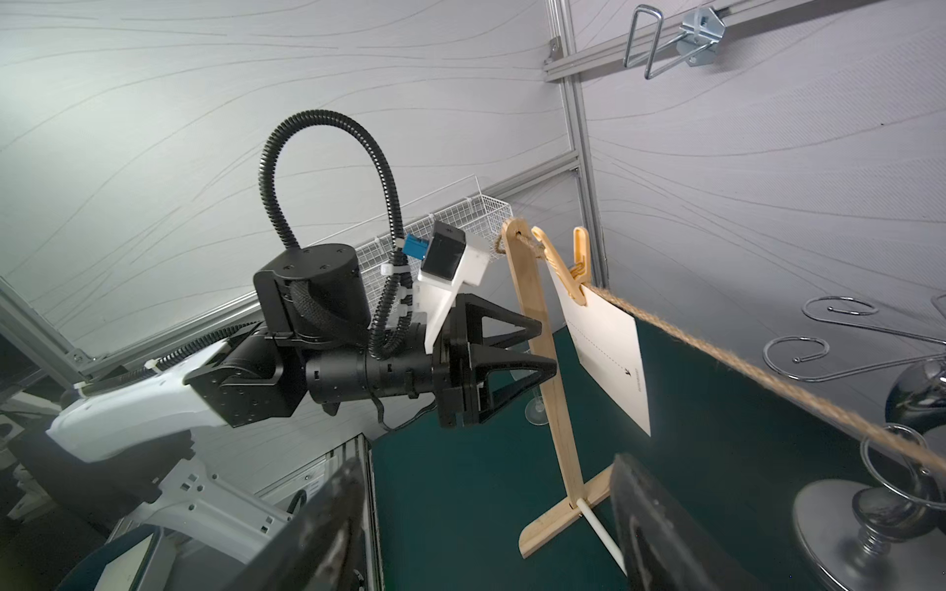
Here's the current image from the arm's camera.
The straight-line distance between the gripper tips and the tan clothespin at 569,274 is 0.204 meters.
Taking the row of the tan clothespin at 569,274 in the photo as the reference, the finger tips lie below it.
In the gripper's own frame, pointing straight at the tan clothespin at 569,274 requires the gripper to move down.
